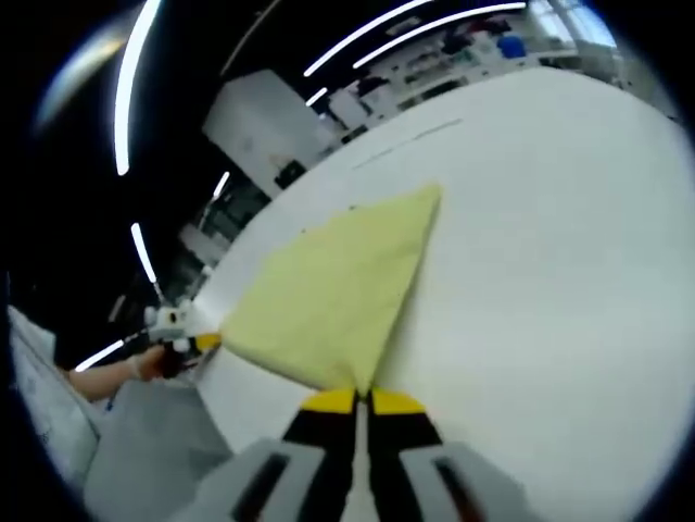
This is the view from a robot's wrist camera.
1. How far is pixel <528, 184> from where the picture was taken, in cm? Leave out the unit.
12.9
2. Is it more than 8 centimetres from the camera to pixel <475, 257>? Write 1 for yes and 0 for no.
1
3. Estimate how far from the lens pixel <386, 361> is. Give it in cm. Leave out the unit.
12.3
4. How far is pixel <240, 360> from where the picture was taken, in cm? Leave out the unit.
24.8
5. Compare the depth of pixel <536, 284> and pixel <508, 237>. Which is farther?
pixel <508, 237>
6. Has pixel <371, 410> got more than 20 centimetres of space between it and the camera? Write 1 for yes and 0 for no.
0
